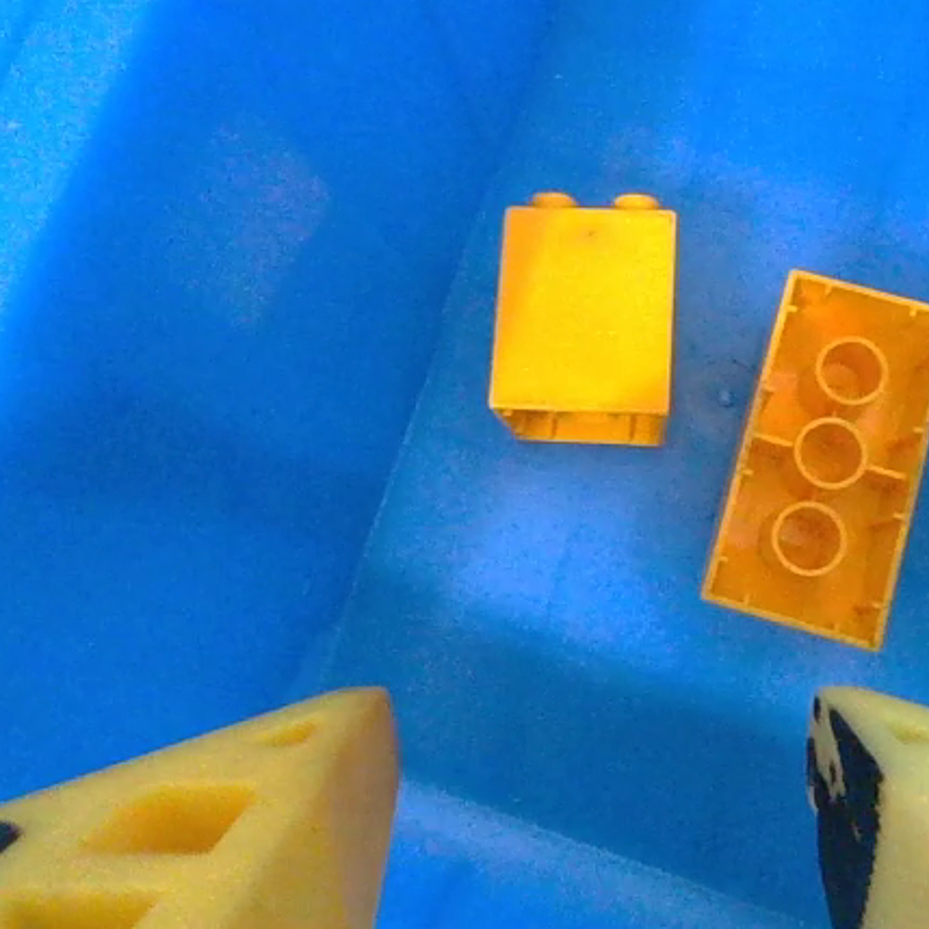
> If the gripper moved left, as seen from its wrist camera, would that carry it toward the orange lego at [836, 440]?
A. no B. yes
A
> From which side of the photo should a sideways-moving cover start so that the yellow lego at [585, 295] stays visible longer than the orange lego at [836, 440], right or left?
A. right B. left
A
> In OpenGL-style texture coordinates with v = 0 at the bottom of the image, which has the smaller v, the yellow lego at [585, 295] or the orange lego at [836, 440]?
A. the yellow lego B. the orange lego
B
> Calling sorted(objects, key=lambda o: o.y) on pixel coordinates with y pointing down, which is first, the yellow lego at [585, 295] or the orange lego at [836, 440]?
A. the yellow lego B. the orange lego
A
